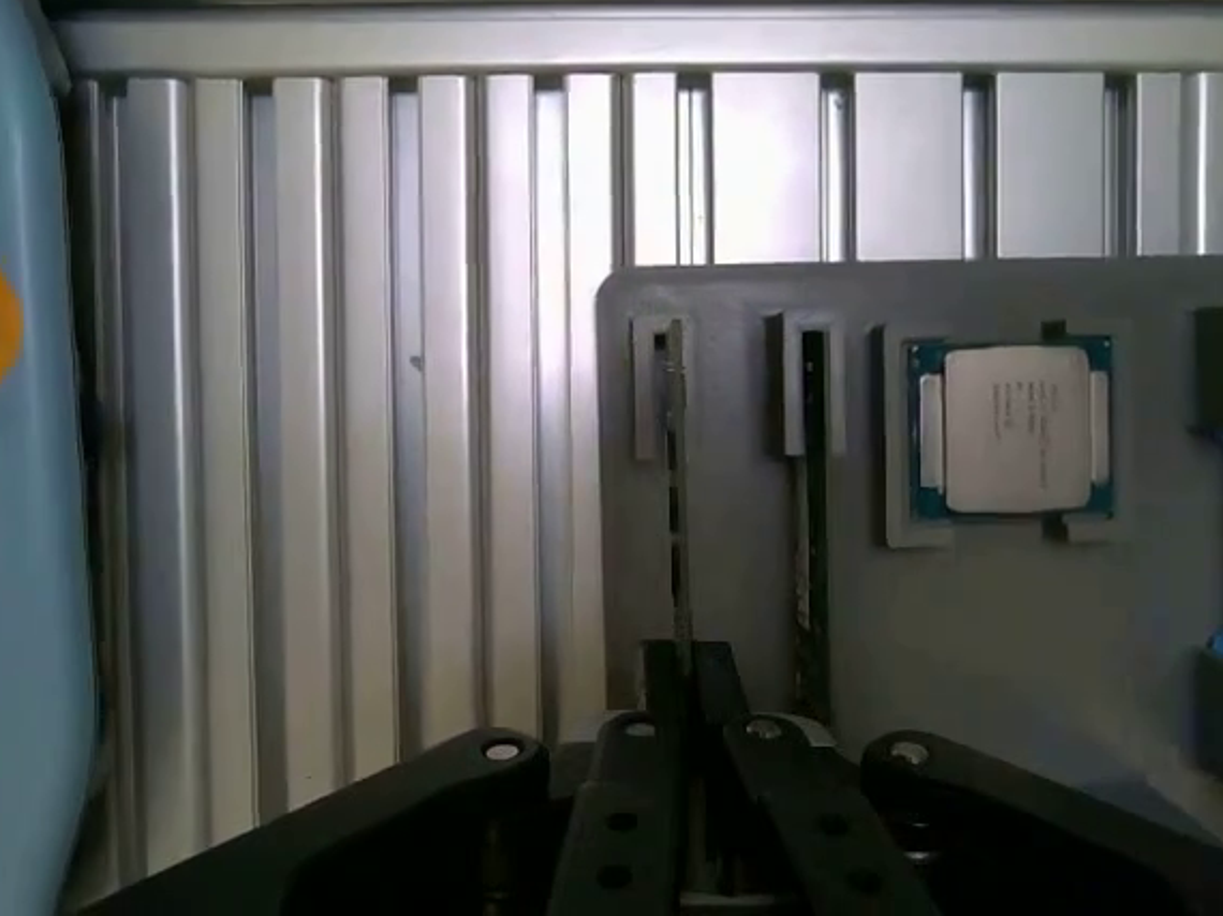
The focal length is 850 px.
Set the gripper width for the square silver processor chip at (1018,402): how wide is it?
about 3.8 cm
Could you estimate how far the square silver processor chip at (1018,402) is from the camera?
about 21.2 cm
